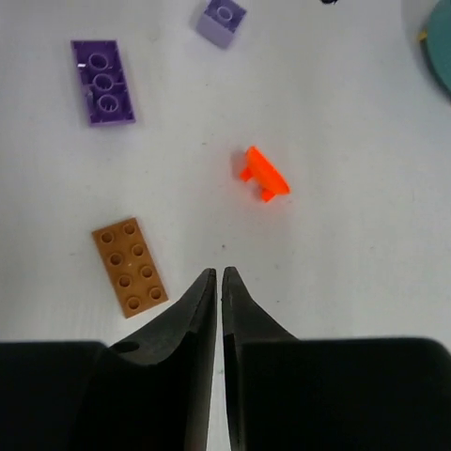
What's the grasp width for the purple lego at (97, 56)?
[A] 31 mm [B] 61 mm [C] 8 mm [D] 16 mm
A
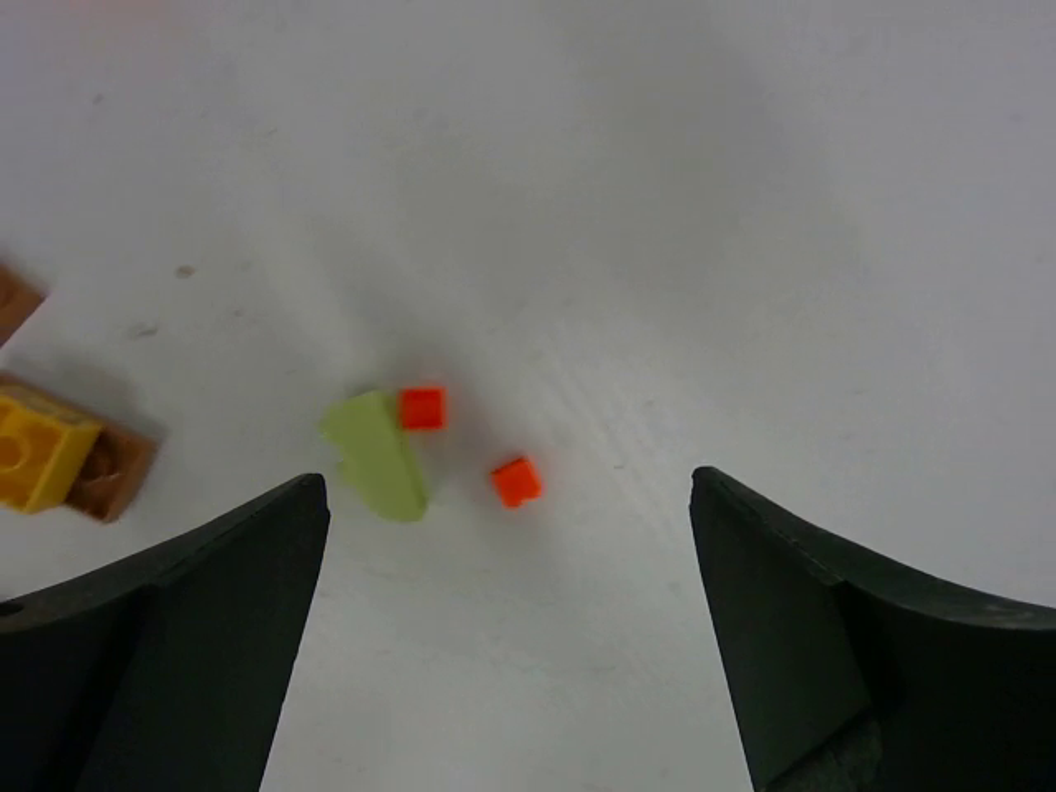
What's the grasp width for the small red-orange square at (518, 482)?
16 mm.
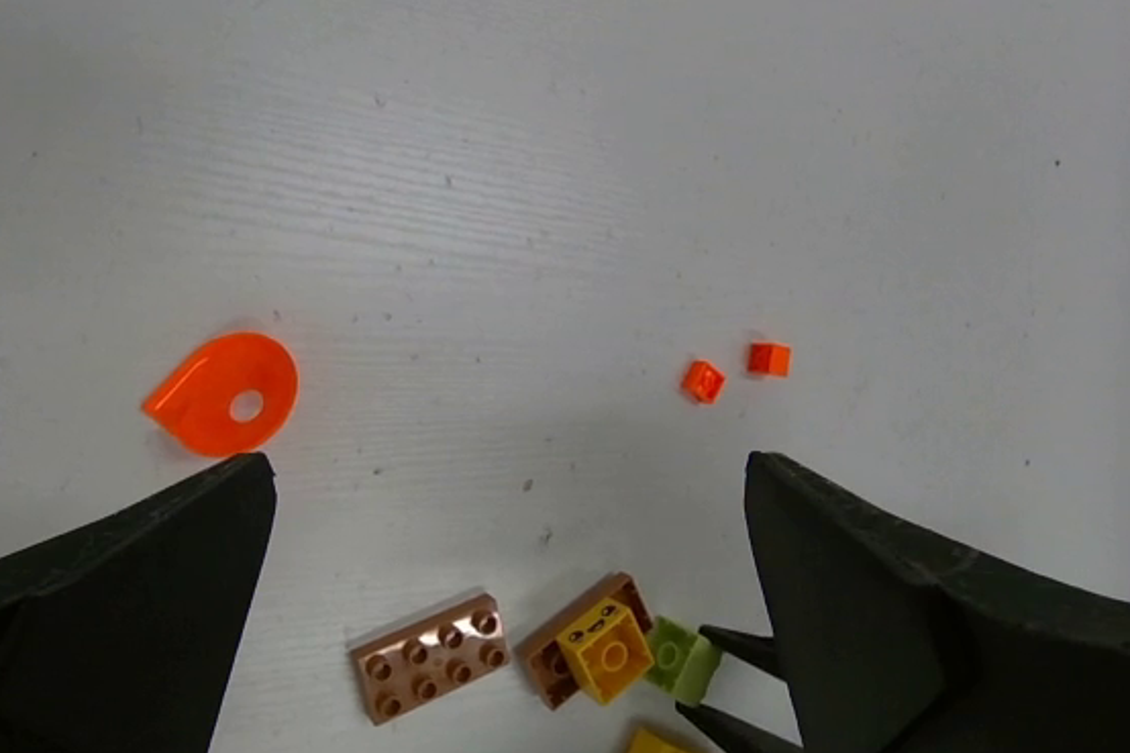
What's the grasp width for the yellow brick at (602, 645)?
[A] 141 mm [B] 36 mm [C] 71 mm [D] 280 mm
B
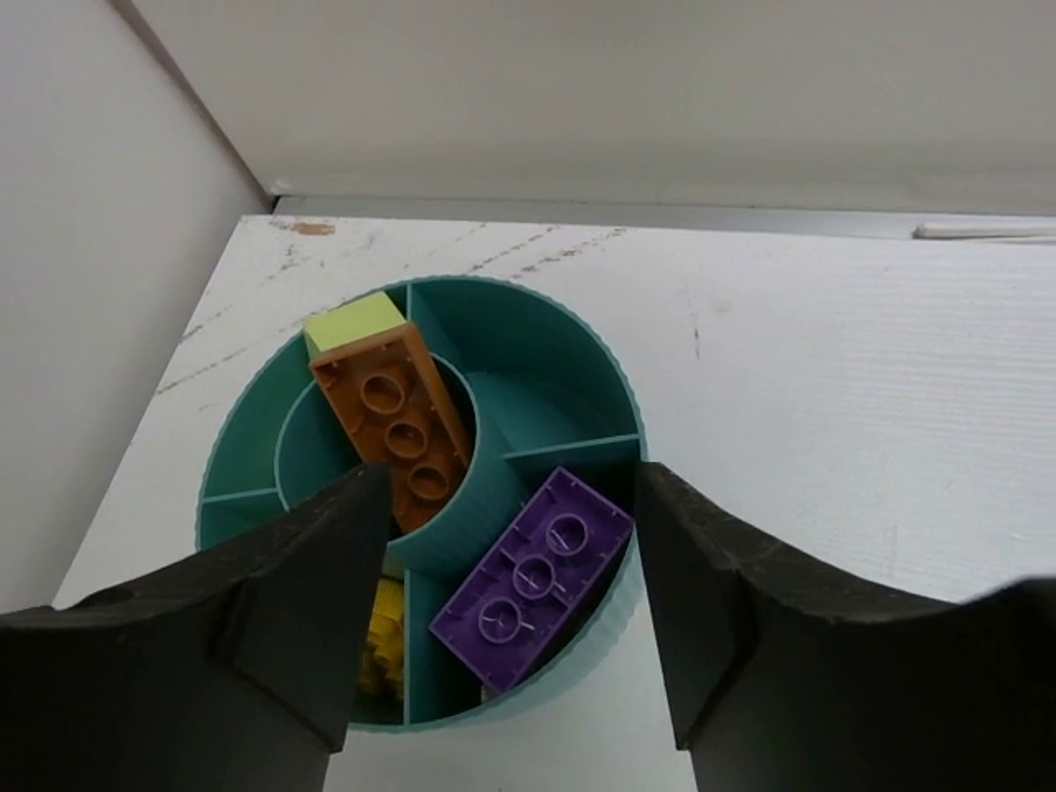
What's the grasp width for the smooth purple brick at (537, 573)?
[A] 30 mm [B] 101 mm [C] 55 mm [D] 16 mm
A
